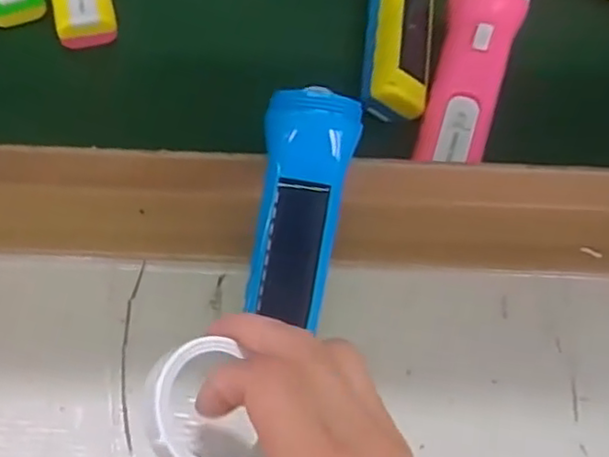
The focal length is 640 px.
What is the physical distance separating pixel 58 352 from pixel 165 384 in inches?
6.03

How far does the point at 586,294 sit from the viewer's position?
42.0 centimetres

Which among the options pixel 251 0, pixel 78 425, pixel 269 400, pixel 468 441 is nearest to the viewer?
pixel 269 400

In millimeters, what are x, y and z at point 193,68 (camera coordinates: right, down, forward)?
(-98, -140, 550)

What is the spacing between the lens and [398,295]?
1.293 ft

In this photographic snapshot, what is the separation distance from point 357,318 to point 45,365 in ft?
0.609

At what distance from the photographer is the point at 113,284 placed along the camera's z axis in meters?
0.378

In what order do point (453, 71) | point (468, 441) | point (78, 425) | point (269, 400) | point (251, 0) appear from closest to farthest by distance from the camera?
point (269, 400) < point (78, 425) < point (468, 441) < point (453, 71) < point (251, 0)

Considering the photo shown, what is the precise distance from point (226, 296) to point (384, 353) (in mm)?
99

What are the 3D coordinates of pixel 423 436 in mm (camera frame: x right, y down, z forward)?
(65, 118, 378)

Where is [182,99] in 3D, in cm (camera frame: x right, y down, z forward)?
(-10.9, -11.5, 55.8)

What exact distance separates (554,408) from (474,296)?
7.5 cm

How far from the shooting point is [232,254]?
15.65 inches

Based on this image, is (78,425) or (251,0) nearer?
(78,425)

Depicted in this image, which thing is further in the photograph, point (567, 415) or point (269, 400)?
point (567, 415)

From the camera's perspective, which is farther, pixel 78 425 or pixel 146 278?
pixel 146 278

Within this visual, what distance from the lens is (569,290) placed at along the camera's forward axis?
0.417 metres

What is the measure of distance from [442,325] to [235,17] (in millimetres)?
309

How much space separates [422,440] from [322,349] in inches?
6.47

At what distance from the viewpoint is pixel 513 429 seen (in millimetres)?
388

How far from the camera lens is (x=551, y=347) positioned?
0.407m

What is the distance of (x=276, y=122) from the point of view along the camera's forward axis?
34.6cm

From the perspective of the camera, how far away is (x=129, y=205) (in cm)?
39.0
